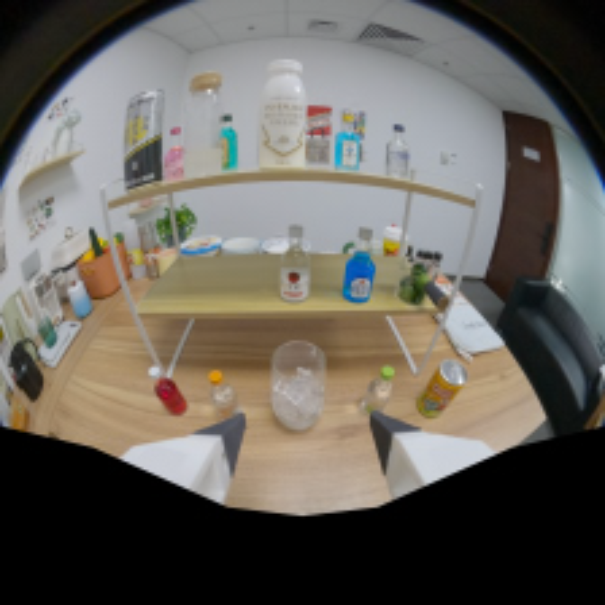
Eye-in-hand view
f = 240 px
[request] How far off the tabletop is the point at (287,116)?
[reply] 39 centimeters
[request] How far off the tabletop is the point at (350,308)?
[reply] 16 centimeters
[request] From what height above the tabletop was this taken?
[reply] 33 centimeters
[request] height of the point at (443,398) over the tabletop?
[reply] 6 centimeters
